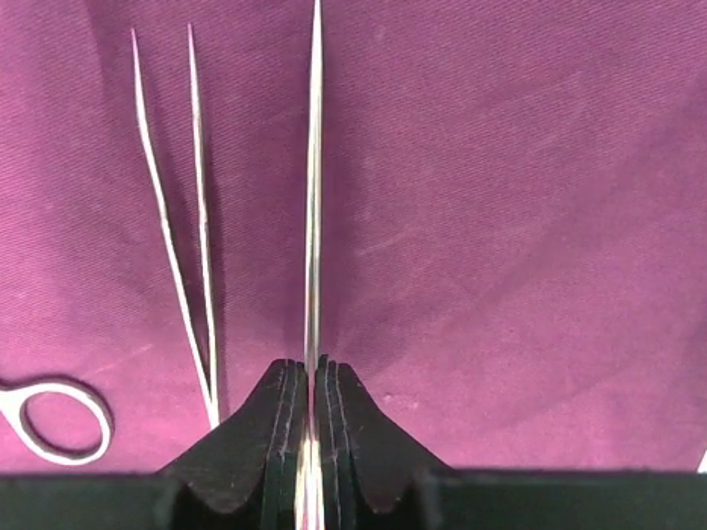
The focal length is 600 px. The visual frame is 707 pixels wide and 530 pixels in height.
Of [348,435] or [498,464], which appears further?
[498,464]

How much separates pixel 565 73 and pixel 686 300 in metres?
0.069

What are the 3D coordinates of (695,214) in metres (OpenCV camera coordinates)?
(0.079, -0.012, 0.143)

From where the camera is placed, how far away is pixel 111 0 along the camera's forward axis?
0.374 feet

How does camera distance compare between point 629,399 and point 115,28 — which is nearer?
point 115,28

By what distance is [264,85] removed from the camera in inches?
4.85

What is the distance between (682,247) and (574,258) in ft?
0.084

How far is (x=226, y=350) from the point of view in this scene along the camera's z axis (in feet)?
0.500

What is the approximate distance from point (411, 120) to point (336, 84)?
0.018 m

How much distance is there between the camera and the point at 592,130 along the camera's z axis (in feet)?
0.434

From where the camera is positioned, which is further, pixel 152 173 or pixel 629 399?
pixel 629 399

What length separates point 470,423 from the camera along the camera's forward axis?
16.8 cm

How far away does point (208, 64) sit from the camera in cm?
12.0

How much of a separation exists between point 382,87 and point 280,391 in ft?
0.215

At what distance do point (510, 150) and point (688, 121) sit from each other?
0.124 ft

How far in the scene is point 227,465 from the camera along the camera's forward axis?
0.079 m

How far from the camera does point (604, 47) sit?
0.125 metres

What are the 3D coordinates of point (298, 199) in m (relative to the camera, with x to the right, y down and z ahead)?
(-0.012, -0.015, 0.135)

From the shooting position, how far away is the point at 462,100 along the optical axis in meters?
0.128

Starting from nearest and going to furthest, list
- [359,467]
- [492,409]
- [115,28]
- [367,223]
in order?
[359,467], [115,28], [367,223], [492,409]

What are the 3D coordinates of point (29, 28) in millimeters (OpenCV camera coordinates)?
(-64, -47, 115)

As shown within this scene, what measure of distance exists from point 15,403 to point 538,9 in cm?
15.9

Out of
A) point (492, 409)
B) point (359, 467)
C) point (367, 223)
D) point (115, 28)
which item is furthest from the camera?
point (492, 409)
